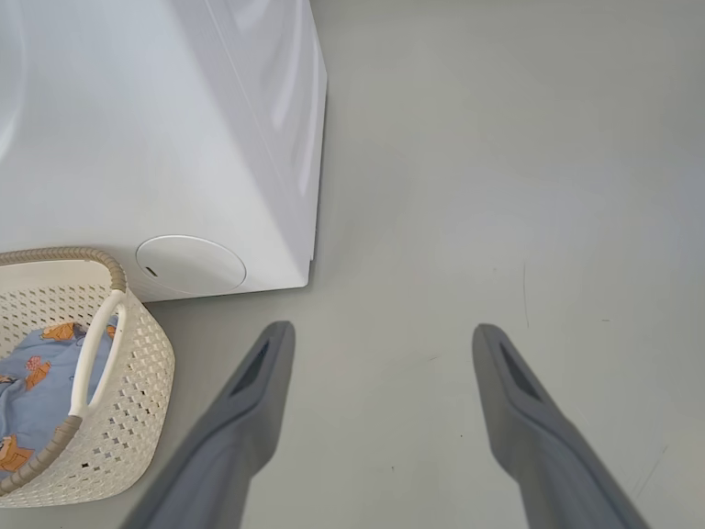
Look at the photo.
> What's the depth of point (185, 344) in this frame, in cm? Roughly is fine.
Along the camera's viewing axis, point (185, 344) is 51 cm out.
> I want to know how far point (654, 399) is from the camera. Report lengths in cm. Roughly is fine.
Seen from the camera, point (654, 399) lies at a depth of 38 cm.
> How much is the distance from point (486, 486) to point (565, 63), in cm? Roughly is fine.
distance from point (486, 486) to point (565, 63) is roughly 60 cm
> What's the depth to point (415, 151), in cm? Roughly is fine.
Point (415, 151) lies at roughly 61 cm from the camera.
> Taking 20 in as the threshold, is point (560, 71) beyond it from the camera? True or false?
True
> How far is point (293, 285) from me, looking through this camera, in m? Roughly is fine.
Along the camera's viewing axis, point (293, 285) is 0.50 m out.
